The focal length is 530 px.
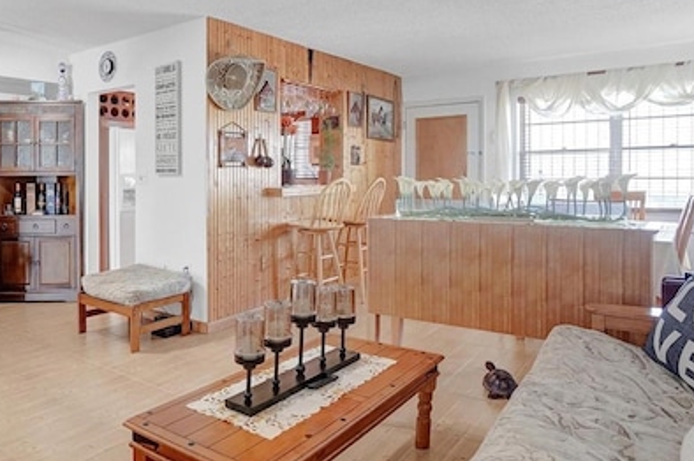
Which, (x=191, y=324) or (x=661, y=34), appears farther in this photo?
(x=661, y=34)

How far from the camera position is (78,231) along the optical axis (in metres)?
4.87

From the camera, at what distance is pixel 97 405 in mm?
2809

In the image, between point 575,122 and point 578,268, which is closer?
point 578,268

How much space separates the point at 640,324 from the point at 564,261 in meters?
0.49

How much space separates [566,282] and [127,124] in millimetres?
4316

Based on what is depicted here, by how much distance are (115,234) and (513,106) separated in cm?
471

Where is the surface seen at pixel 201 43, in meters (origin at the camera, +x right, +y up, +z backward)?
(-1.13, 1.46, -3.92)

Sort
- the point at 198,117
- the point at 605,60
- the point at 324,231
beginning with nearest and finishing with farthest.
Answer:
the point at 198,117 → the point at 324,231 → the point at 605,60

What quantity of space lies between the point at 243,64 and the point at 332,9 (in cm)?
80

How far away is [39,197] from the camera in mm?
4911

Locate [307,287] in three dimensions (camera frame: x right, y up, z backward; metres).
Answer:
(-0.17, -0.22, -2.12)

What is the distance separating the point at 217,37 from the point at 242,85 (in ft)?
1.39

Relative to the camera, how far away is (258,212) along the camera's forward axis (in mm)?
4631

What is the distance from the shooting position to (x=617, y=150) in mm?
6087

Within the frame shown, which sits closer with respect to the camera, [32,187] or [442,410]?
[442,410]

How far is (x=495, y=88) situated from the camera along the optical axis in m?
6.45

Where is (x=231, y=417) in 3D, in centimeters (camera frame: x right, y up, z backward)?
(-39, -61, -178)

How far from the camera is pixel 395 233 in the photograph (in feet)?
11.4

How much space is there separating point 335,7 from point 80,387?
3.08 meters

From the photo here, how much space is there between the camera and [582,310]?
3.03 meters

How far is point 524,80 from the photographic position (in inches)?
247

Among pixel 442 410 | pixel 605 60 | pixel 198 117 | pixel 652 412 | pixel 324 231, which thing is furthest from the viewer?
pixel 605 60
